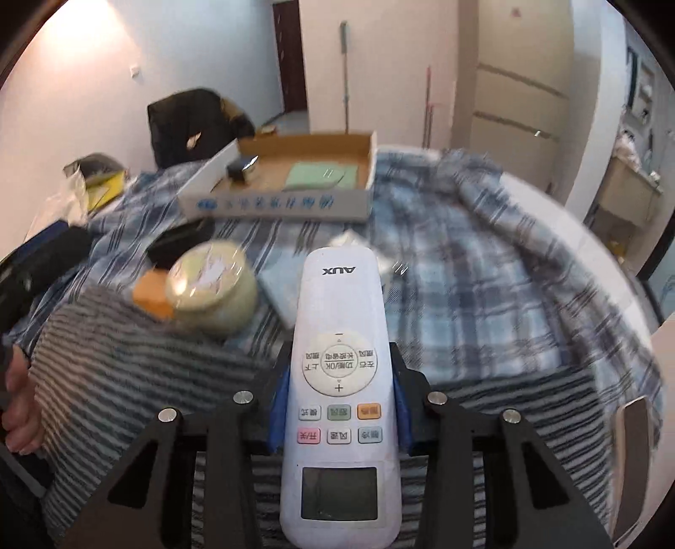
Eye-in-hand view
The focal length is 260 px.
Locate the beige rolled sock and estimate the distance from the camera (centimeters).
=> no beige rolled sock in view
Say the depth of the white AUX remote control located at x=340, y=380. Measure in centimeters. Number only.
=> 9.1
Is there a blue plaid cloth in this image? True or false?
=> true
